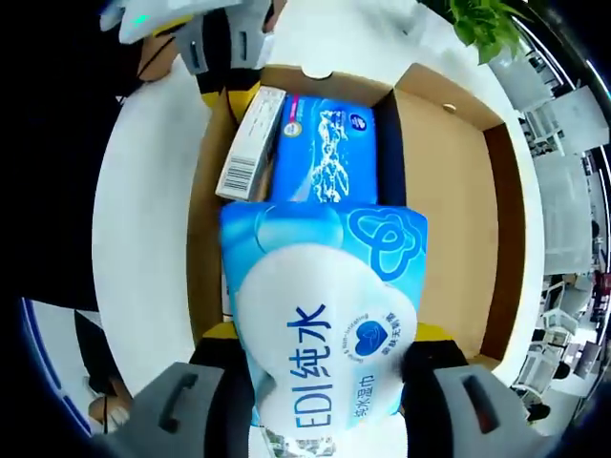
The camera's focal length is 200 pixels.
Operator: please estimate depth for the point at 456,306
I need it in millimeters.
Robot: Somewhere near 152 mm.
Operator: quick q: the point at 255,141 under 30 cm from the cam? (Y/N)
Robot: Y.
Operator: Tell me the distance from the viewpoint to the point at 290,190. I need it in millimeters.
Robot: Looks like 167 mm.
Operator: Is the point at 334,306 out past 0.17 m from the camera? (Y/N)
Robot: N.
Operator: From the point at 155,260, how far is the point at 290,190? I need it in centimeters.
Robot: Best guess: 19.5 cm.
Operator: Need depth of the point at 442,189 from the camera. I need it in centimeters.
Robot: That's 15.3 cm.
